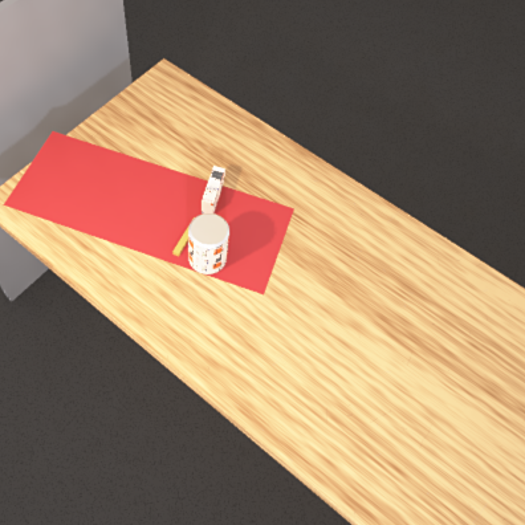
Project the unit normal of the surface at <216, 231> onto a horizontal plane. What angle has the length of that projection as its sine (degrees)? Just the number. 0
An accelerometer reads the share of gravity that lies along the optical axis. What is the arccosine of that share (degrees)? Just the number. 29
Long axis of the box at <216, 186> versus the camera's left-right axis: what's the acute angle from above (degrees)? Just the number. 77
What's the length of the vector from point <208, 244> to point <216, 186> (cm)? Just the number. 18.2
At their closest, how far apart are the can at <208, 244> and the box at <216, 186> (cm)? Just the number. 6.1
